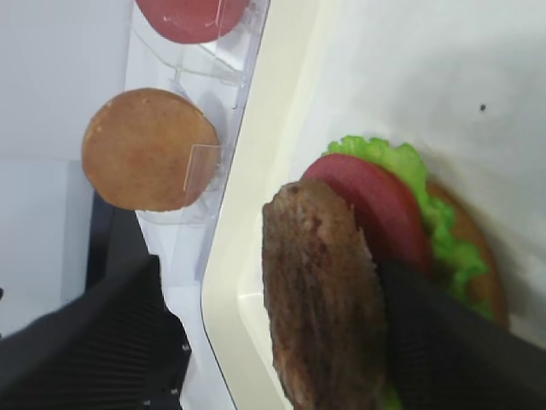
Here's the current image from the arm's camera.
> Follow the gripper's pointing line: does it get within 2 cm of the tomato slice at x=375, y=209? (Y/N)
N
> how much further does the gripper need to advance to be level with the tomato slice at x=375, y=209
Roughly is fine. Tell me briefly.
Around 2 cm forward.
